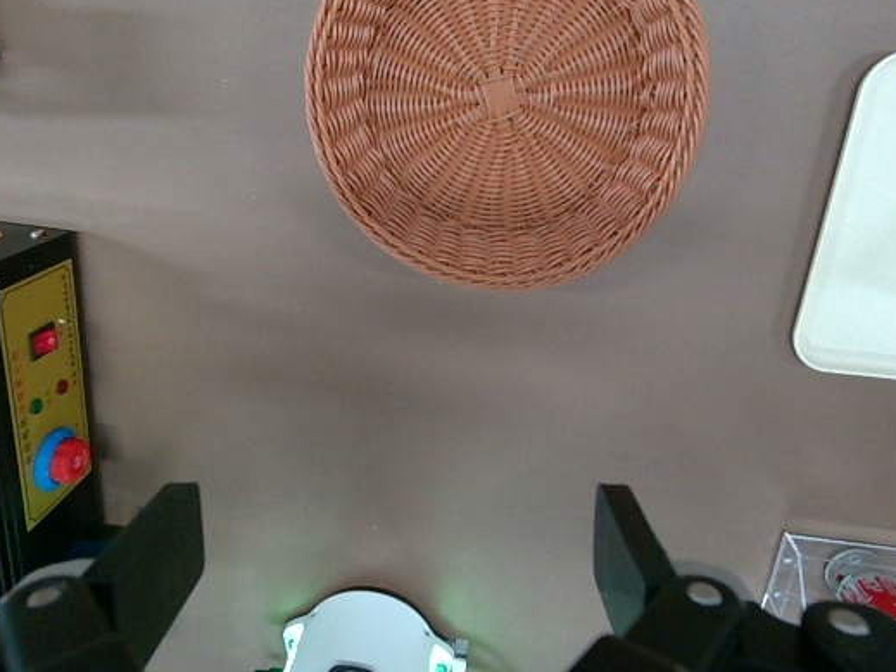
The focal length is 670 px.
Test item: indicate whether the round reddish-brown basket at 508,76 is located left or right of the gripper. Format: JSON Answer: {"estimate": "right"}
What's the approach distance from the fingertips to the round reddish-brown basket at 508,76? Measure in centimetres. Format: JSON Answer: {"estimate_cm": 38.6}
